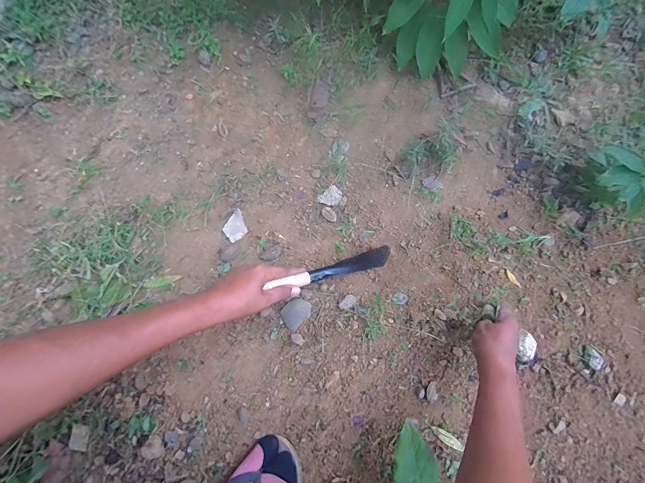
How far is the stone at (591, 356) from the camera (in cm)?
56.6
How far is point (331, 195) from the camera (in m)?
0.628
